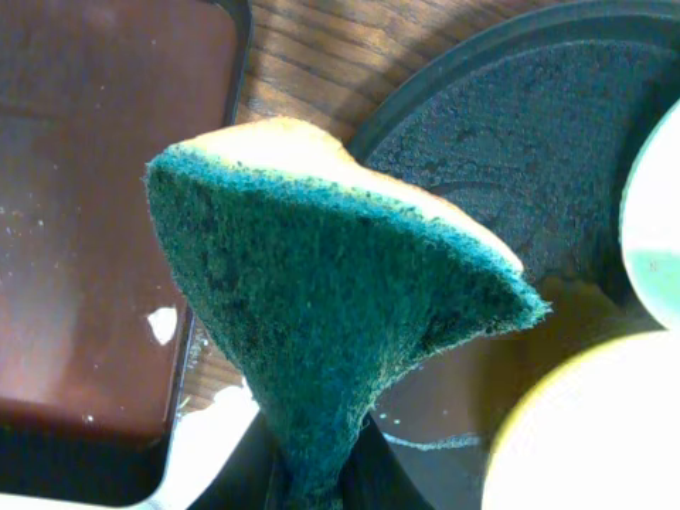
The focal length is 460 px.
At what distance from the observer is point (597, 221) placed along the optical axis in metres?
0.279

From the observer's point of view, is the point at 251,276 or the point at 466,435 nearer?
the point at 251,276

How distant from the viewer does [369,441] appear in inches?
2.85

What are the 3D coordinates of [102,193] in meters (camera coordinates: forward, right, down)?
(0.234, -0.125, -0.032)

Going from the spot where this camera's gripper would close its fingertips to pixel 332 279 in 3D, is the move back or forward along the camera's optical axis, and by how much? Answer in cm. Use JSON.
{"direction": "back", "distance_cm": 2.8}

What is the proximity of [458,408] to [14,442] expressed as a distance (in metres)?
0.265

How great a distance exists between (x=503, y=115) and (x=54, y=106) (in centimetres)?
23.5

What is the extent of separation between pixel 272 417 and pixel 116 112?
0.209 metres

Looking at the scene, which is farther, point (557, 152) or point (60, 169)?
point (557, 152)

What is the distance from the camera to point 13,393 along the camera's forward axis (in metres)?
0.251

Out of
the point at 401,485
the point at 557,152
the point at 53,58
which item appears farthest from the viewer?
the point at 557,152

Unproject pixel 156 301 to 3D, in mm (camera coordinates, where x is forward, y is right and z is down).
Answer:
(252, -103, 26)

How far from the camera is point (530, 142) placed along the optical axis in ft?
0.859

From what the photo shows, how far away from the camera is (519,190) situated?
268 mm

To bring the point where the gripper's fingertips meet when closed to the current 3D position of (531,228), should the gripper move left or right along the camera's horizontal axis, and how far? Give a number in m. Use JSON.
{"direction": "right", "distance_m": 0.118}

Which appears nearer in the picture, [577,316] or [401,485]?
[401,485]

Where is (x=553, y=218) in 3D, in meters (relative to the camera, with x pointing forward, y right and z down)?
(0.275, 0.124, -0.021)

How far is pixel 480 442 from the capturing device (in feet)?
0.997

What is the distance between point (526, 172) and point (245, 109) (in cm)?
15.9

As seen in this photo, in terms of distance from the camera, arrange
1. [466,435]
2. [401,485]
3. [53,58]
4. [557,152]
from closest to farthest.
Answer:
[401,485], [53,58], [557,152], [466,435]

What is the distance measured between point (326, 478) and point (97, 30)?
0.771 ft

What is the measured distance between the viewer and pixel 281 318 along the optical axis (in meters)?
0.069

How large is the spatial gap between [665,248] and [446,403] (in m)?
0.159

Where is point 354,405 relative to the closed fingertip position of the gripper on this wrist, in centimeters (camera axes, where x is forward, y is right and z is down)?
(-2.2, 0.9, -1.0)

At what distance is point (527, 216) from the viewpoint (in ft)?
0.893

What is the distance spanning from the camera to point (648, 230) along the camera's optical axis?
27.4cm

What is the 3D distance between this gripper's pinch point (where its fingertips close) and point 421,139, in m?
0.191
